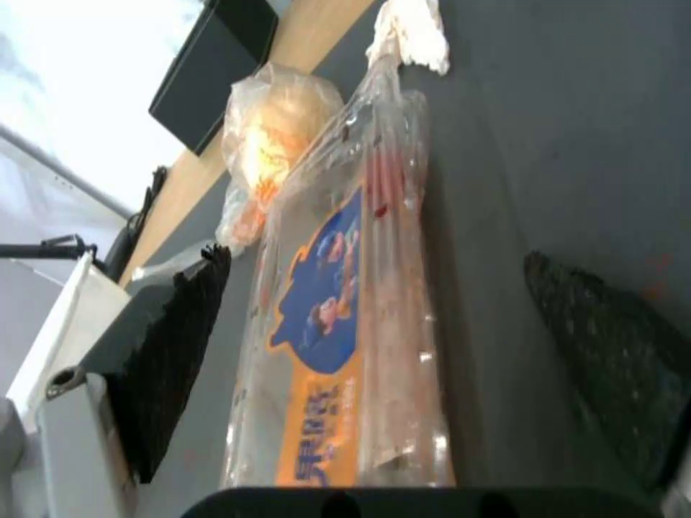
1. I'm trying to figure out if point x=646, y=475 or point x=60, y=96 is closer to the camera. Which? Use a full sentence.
Weighing point x=646, y=475 against point x=60, y=96 for camera distance, the nearer is point x=646, y=475.
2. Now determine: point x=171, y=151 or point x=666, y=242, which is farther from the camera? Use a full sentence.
Of the two, point x=171, y=151 and point x=666, y=242, the farther is point x=171, y=151.
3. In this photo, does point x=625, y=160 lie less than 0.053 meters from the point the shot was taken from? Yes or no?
no
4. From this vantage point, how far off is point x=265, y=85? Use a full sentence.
The estimated depth of point x=265, y=85 from the camera is 0.253 meters.
